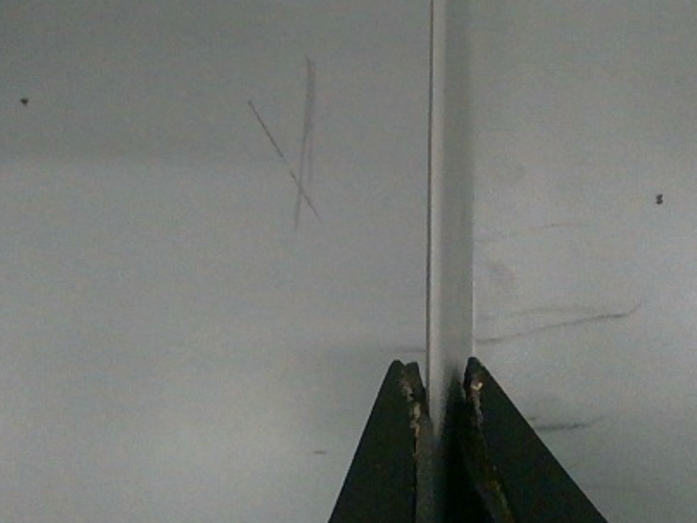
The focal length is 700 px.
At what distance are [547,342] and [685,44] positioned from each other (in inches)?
2.44

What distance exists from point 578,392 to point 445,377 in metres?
0.03

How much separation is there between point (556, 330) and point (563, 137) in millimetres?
34

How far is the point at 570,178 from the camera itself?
4.70 inches

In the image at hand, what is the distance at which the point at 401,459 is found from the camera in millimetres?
77

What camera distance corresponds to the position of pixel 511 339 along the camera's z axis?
0.376ft

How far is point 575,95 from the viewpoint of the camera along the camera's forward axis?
0.12 m

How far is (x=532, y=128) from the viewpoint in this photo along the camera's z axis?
0.397ft

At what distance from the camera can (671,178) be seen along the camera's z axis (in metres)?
0.12

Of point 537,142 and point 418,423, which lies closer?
point 418,423

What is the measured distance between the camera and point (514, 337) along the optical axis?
0.376 feet

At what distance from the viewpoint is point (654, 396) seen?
108 mm

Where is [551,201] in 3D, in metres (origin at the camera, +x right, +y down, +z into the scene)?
(0.035, -0.011, 0.119)

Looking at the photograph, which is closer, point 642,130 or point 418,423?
point 418,423

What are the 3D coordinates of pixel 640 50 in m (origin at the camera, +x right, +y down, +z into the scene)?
(0.053, -0.038, 0.123)

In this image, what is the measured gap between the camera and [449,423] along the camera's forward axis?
0.10m

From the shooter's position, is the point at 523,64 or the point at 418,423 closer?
the point at 418,423

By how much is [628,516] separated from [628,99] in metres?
0.07

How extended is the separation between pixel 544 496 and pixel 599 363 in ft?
0.14

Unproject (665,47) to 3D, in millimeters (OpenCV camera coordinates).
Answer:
(58, -39, 124)
